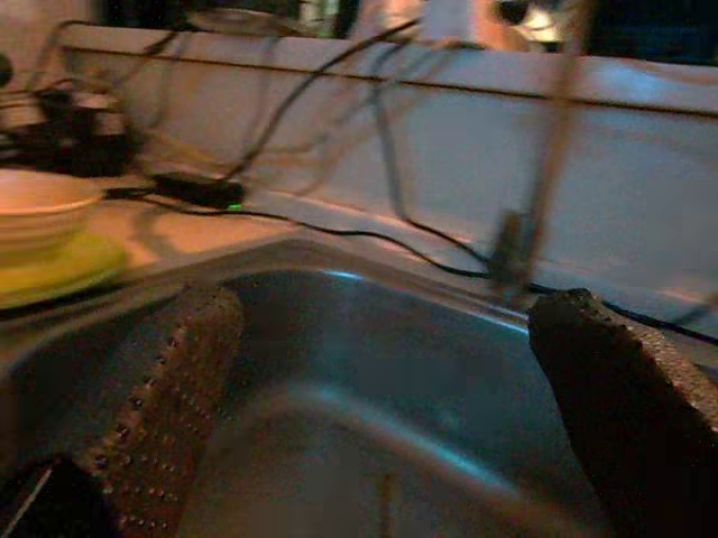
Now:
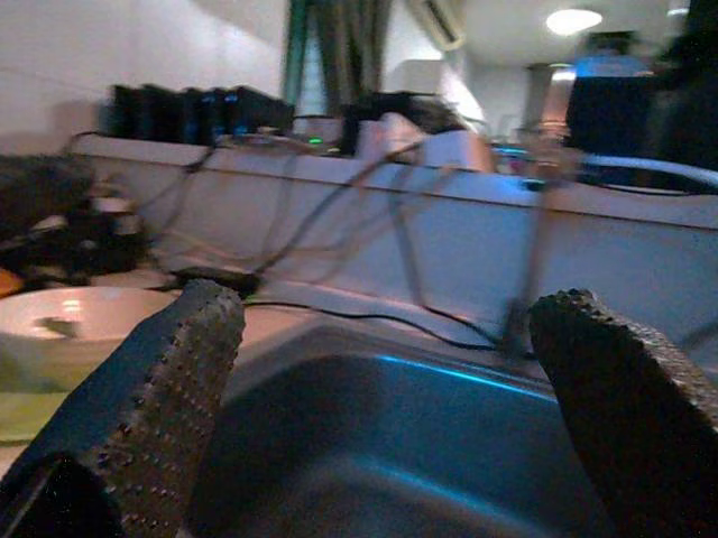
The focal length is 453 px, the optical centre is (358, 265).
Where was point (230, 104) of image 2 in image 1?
out of view
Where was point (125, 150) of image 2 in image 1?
[106, 40]
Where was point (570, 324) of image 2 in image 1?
on the gripper
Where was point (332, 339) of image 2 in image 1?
[301, 253]
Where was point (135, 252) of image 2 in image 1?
[117, 155]
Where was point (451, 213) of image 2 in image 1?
[450, 107]
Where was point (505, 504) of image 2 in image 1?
[479, 452]
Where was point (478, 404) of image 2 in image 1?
[457, 337]
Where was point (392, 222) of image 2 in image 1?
[380, 119]
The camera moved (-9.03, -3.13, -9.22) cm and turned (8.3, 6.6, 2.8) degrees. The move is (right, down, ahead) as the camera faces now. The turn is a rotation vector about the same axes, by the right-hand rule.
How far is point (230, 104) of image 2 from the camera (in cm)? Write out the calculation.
Same point in image 1: out of view, so can't triangulate
Depth by eye ≈ 79.9 cm
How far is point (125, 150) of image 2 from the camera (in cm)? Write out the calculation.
Same point in image 1: (106, 40)
Lens distortion: small
With the camera's turn undone = (106, 40) rotated by (-8.3, -6.6, -2.8) degrees = (41, 117)
Shift in x = 41 - 125 = -84 px
Pixels from centre = 41 - 358 = -317 px
Depth = (focal length × move right - pixels from centre × move ahead) / shift = (453 × (-9.03) - (-317) × (-9.22)) / (-84) = (-4090.59 - 2922.74) / (-84) = -7013.33 / (-84) = 83.5 cm
